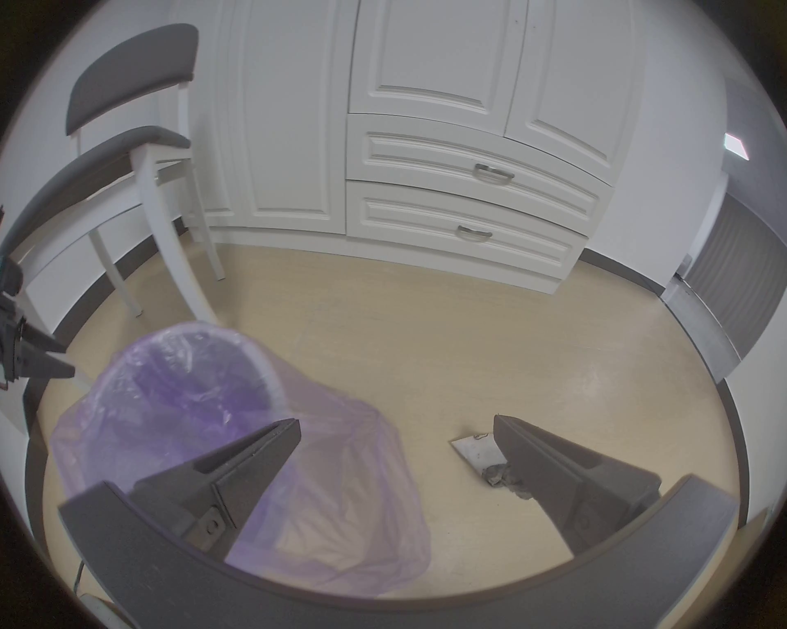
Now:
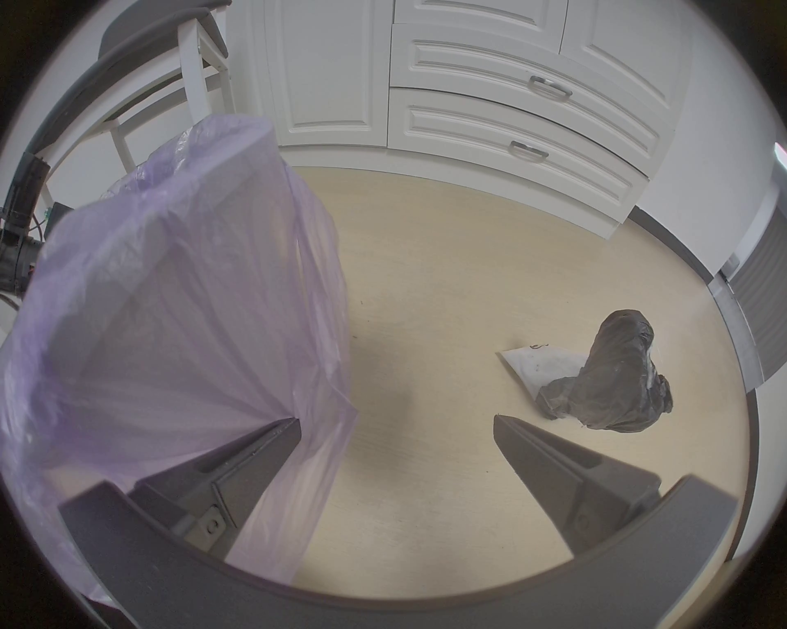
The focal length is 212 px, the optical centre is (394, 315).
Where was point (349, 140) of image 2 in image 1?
[310, 227]
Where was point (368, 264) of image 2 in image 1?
[337, 371]
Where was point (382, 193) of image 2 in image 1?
[343, 284]
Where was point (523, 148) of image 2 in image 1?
[468, 231]
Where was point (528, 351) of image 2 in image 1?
[472, 442]
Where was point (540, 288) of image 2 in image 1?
[485, 371]
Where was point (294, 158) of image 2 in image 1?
[259, 239]
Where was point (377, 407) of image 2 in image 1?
[359, 498]
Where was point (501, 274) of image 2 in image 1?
[451, 364]
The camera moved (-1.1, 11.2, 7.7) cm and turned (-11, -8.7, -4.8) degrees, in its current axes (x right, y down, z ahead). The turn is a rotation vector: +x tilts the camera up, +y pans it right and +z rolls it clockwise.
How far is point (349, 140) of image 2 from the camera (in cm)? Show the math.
Match in image 1: (310, 227)
Lens distortion: too large to triangulate
Depth by eye ≈ 54.3 cm
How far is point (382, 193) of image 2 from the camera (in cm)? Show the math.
Match in image 1: (343, 284)
Lens distortion: too large to triangulate
Depth by eye ≈ 52.6 cm
